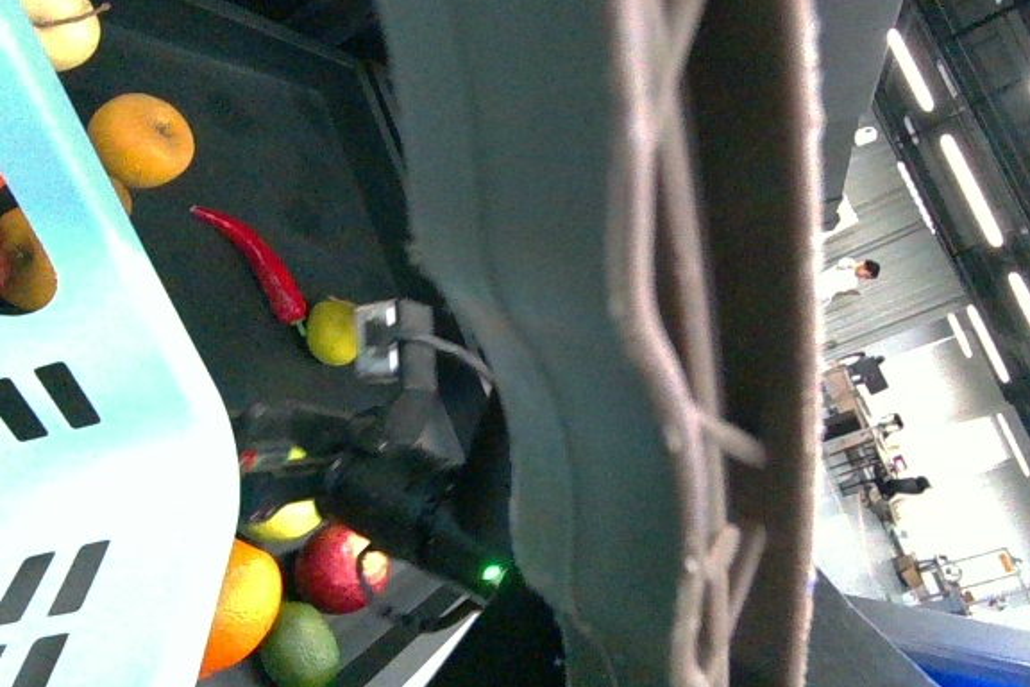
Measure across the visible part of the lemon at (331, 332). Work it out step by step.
Physical span ≈ 6.5 cm
Edges: (331, 299), (331, 364)
Apparent span = 364 − 299 = 65 px
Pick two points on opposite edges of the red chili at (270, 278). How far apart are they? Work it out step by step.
Physical span ≈ 13.1 cm
Edges: (215, 210), (303, 318)
Apparent span = √((303 − 215)² + (318 − 210)²) = 139 px
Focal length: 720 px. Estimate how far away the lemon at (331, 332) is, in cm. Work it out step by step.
Distance from the camera = focal length × physical span ÷ apparent span = 720 × 6.5 ÷ 65 = 72.0 cm
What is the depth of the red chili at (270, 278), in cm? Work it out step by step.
Distance from the camera = focal length × physical span ÷ apparent span = 720 × 13.1 ÷ 139 = 67.9 cm
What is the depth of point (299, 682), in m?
0.54
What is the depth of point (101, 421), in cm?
21.6
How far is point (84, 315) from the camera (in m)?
0.20
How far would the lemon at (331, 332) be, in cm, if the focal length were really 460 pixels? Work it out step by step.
Distance from the camera = focal length × physical span ÷ apparent span = 460 × 6.5 ÷ 65 = 46.0 cm
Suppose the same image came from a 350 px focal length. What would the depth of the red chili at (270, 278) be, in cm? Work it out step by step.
Distance from the camera = focal length × physical span ÷ apparent span = 350 × 13.1 ÷ 139 = 33.0 cm
